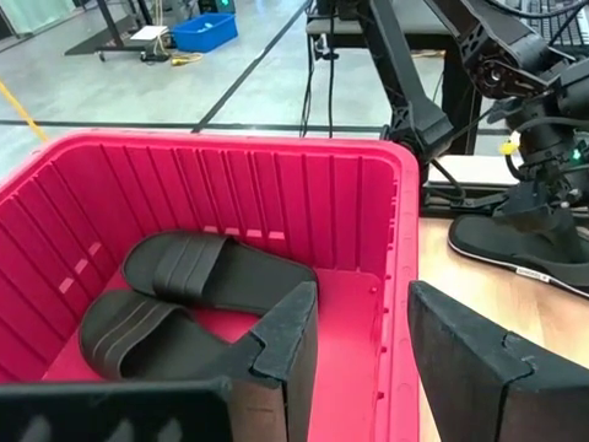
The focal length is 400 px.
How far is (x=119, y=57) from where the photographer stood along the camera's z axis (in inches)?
163.19

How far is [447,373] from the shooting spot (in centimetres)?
7.8

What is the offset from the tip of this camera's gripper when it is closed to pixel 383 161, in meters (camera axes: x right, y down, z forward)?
(0.078, -0.085, 0.317)

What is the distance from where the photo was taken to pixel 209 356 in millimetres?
457

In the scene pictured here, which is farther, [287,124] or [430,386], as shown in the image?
[287,124]

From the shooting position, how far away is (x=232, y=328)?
51.0 cm

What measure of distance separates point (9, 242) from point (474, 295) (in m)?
0.547

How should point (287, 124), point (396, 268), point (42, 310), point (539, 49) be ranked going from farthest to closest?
point (287, 124) > point (42, 310) > point (539, 49) > point (396, 268)

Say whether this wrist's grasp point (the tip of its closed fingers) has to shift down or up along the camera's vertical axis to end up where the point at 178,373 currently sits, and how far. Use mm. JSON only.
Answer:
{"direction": "down", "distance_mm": 149}

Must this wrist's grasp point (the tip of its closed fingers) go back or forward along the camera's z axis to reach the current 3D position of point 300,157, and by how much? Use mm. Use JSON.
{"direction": "forward", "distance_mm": 343}

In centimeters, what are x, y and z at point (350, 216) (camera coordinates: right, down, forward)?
(7.0, -0.5, 49.2)

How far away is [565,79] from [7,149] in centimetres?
348.1

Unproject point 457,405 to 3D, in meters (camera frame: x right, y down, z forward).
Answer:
(0.032, 0.036, 0.074)

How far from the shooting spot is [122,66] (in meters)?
3.929

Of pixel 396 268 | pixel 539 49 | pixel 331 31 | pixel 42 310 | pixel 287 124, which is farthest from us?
pixel 287 124

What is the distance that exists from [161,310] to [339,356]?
0.706 ft

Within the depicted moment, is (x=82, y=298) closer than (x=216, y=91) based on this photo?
Yes

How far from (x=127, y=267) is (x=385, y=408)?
400 mm

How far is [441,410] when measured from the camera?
0.267 feet

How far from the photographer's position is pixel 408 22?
862 millimetres

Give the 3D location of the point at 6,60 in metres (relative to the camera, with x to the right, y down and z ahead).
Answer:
(-3.108, -1.737, 4.540)

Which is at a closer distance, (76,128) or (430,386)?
(430,386)

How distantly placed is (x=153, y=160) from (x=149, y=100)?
10.156 ft

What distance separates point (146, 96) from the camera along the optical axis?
131.44 inches

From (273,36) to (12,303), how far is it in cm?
410.1

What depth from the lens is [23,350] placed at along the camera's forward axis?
0.462 meters

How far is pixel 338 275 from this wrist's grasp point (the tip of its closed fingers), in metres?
0.452
